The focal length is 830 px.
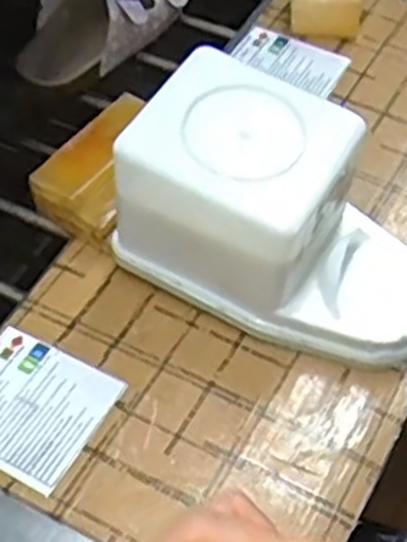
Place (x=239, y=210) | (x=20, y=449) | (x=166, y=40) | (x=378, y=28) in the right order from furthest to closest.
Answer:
(x=166, y=40)
(x=378, y=28)
(x=20, y=449)
(x=239, y=210)

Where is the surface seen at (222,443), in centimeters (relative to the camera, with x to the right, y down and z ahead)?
(1.0, 9.5, 45.0)

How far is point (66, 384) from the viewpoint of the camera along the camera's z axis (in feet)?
1.55

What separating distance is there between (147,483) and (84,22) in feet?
1.46

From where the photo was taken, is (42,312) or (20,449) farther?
(42,312)

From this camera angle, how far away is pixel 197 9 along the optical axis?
2.592 feet

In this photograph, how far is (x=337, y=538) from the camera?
0.42 meters

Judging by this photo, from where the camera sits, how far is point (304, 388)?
0.47 meters

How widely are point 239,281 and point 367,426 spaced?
0.11 m

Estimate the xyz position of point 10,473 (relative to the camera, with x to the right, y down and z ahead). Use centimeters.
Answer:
(-10.2, 10.8, 44.3)

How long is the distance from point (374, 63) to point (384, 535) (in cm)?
35.2

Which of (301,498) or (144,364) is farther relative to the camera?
(144,364)

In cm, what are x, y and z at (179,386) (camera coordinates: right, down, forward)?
(-1.4, 6.6, 47.4)

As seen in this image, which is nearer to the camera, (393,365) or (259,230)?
(259,230)

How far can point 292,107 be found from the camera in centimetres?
44.3

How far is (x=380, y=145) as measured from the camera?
58.5 cm

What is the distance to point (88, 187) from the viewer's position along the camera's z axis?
515 mm

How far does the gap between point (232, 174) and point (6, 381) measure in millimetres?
178

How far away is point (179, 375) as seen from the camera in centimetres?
47.8

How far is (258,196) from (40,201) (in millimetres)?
179

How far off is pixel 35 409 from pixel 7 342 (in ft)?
0.16

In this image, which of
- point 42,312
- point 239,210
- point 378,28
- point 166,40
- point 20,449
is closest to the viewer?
point 239,210

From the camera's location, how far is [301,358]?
48.2cm
